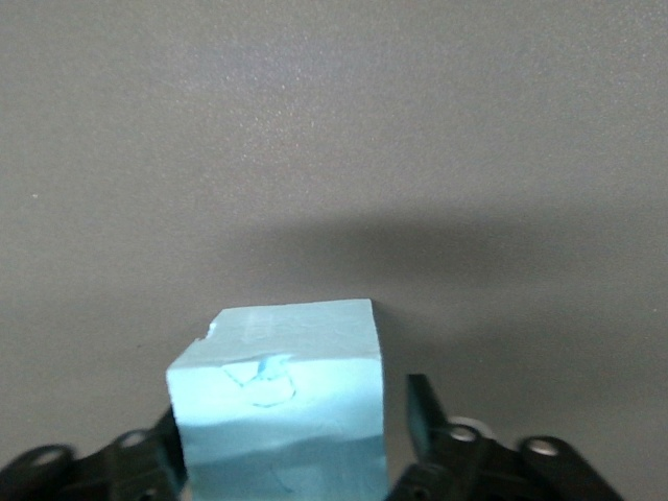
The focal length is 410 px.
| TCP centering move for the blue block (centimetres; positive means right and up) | [-1, +3] |
